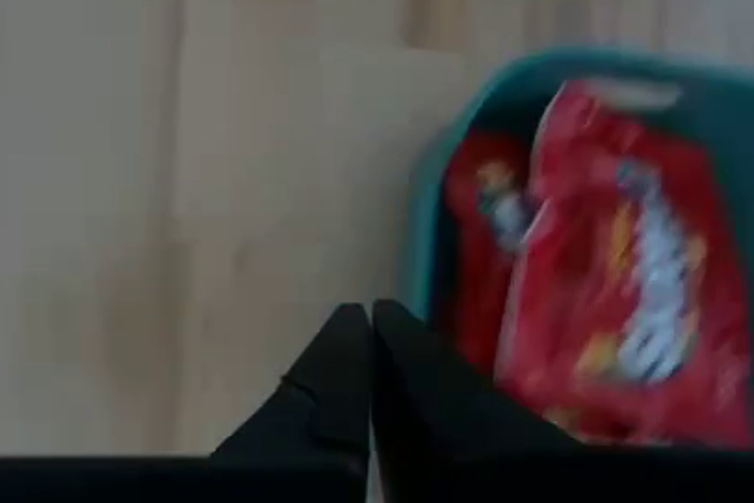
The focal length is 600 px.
Could you tell me the width of the red candy packet near column 626, row 340, in inches? Digits only.
Answer:
2.5
